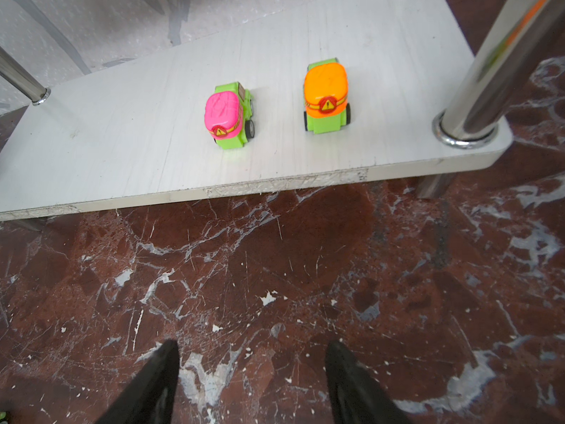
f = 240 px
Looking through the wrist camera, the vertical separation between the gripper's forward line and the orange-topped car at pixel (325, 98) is 81 millimetres up.
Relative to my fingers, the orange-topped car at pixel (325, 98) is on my right.
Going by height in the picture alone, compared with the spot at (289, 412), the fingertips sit higher.
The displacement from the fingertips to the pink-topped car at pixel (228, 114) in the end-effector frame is 11 millimetres left, 71 millimetres up and 113 millimetres forward.
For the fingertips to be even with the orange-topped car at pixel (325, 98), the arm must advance 92 millimetres.
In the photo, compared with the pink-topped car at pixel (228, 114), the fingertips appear lower.
